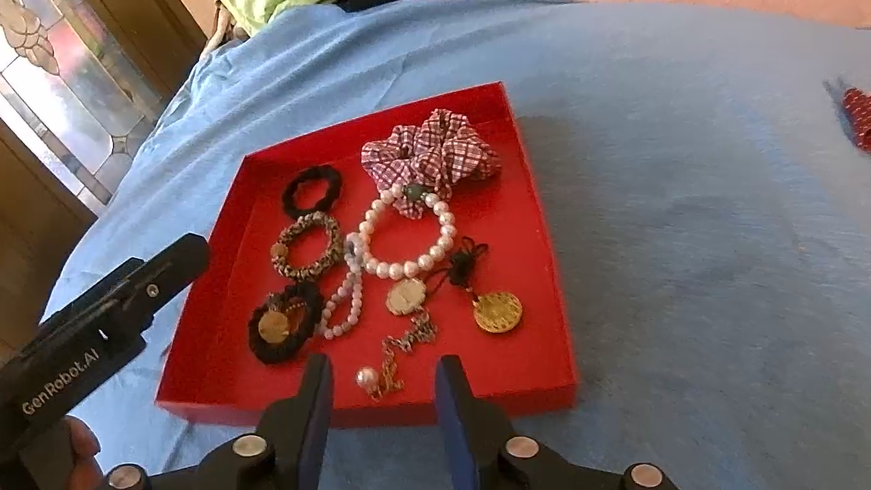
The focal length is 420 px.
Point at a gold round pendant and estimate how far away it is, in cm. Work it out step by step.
Pixel: (497, 312)
Opposite edges: (473, 315), (523, 310)
Size in pixels = √((523 - 473)² + (315 - 310)²) = 50 px
Physical size ≈ 2.7 cm
Depth = focal length × physical size / size in pixels = 420 × 2.7 / 50 = 22.7 cm
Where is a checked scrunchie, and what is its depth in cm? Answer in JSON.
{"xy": [429, 155], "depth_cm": 26.6}
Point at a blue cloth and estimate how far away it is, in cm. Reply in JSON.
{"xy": [696, 264], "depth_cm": 18.2}
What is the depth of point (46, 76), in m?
0.68
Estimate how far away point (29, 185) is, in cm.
68.4
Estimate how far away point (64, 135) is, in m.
0.76
